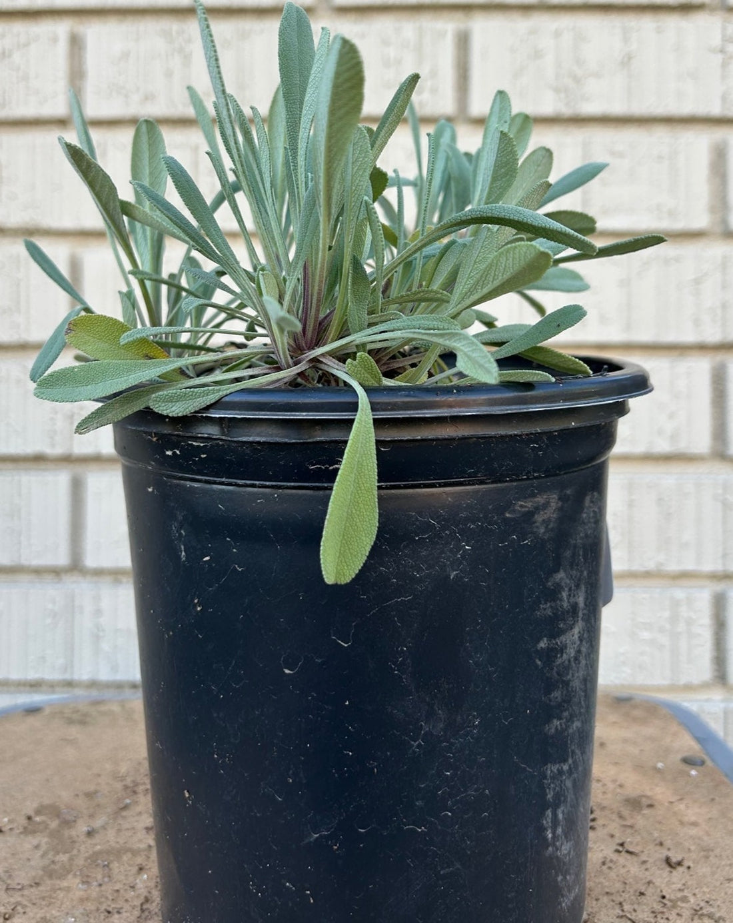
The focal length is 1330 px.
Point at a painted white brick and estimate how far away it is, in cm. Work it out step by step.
Position in the image: (251, 64)
Endpoints: (88, 69), (453, 58)
Apparent size = √((453 − 88)² + (69 − 58)²) = 365 px
Actual size ≈ 23.7 cm
Depth = focal length × actual size / apparent size = 1330 × 23.7 / 365 = 86.4 cm
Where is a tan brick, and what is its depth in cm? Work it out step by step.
Position in the image: (598, 64)
Endpoints: (471, 60), (722, 67)
Apparent size = √((722 − 471)² + (67 − 60)²) = 251 px
Actual size ≈ 16.2 cm
Depth = focal length × actual size / apparent size = 1330 × 16.2 / 251 = 85.8 cm
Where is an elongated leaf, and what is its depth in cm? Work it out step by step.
Position in the image: (495, 218)
Endpoints: (386, 266), (594, 244)
Apparent size = √((594 − 386)² + (266 − 244)²) = 209 px
Actual size ≈ 6.7 cm
Depth = focal length × actual size / apparent size = 1330 × 6.7 / 209 = 42.6 cm
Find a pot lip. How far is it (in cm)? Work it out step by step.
Position in the image: (444, 396)
Endpoints: (189, 414), (651, 385)
Apparent size = √((651 − 189)² + (414 − 385)²) = 463 px
Actual size ≈ 14.7 cm
Depth = focal length × actual size / apparent size = 1330 × 14.7 / 463 = 42.2 cm
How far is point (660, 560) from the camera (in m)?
0.89
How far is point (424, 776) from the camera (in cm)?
44.2
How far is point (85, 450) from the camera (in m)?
0.89
